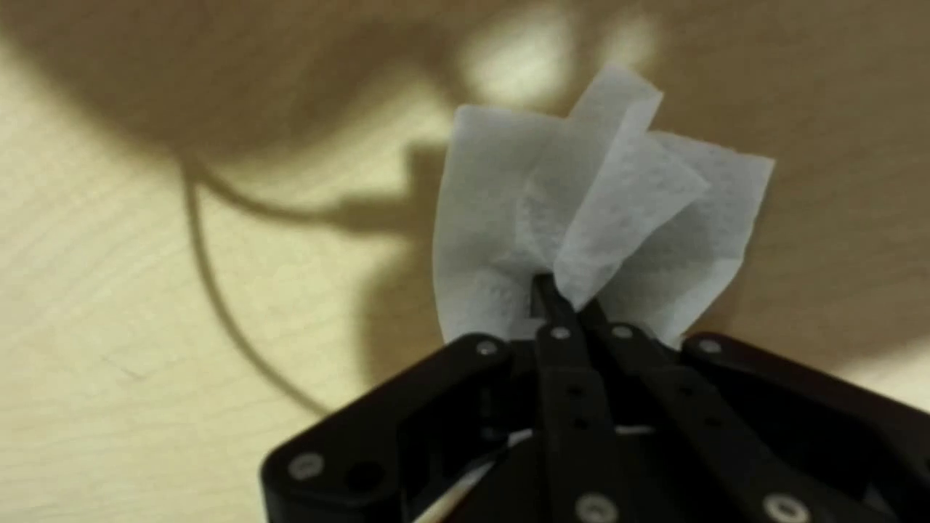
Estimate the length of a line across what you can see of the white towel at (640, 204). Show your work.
Real size ~ 9.4 cm
Edge pixels: (438, 200), (760, 207)
Apparent size = sqrt((760 - 438)**2 + (207 - 200)**2) = 322 px
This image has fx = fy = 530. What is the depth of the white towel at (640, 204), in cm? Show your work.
Depth = focal length * real size / apparent size = 530 * 9.4 / 322 = 15.5 cm
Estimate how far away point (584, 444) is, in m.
0.082
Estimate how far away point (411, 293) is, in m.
0.187
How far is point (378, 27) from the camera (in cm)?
15.6
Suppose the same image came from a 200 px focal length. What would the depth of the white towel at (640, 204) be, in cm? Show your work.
Depth = focal length * real size / apparent size = 200 * 9.4 / 322 = 5.8 cm
